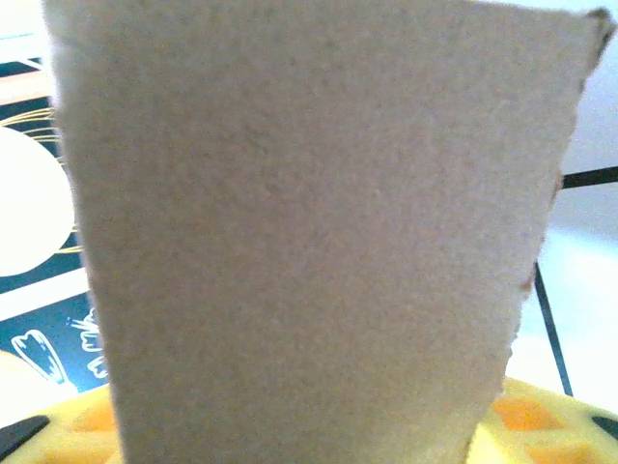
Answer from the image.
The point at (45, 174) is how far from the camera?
67.1 centimetres.

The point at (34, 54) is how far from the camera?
65.6 centimetres.

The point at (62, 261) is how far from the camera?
67.8 centimetres.

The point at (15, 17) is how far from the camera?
61.8 centimetres.

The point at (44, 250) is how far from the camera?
67.0 centimetres.

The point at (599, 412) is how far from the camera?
6.3 centimetres.

